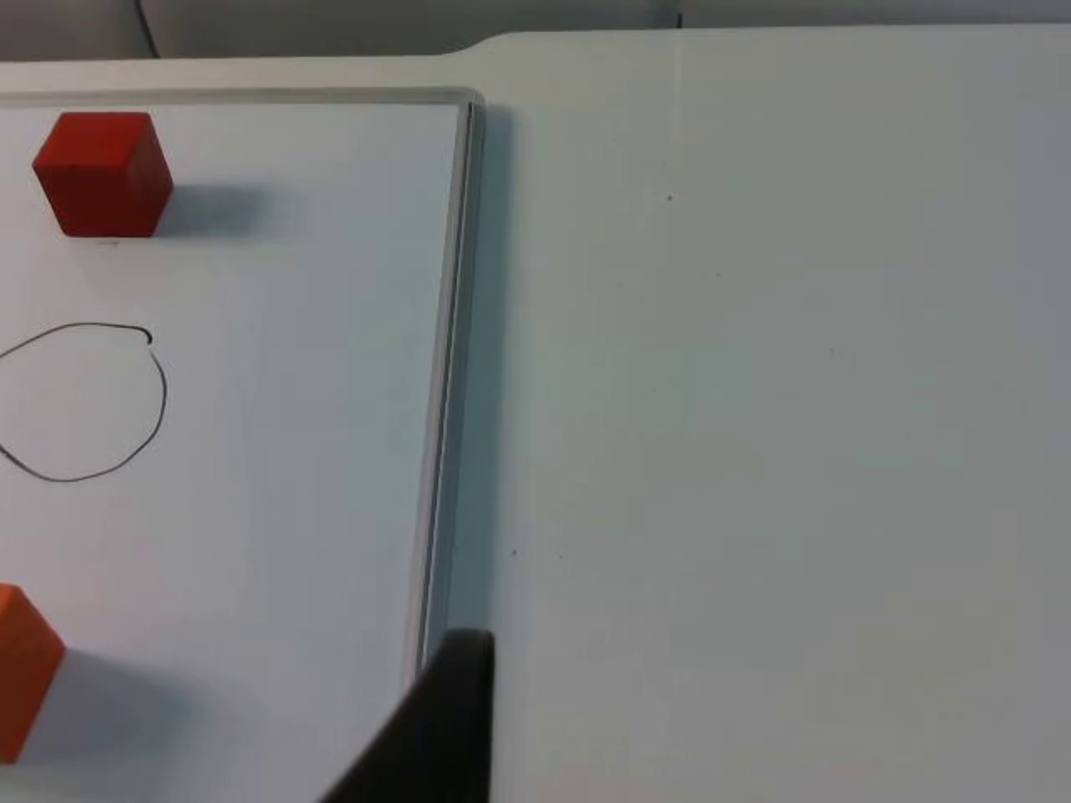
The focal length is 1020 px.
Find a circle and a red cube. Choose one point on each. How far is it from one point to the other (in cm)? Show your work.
Circle: pixel (84, 404), depth ~ 49.8 cm
Red cube: pixel (106, 173), depth ~ 54.2 cm
Difference in the image plane ~ 12.3 cm
Depth difference = 54.2 - 49.8 = 4.4 cm
Total distance = sqrt(difference in the image plane**2 + depth difference**2) = sqrt(12.3**2 + 4.4**2) = 13.1 cm
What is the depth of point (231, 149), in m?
0.630
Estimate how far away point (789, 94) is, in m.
0.661
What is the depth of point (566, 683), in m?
0.402
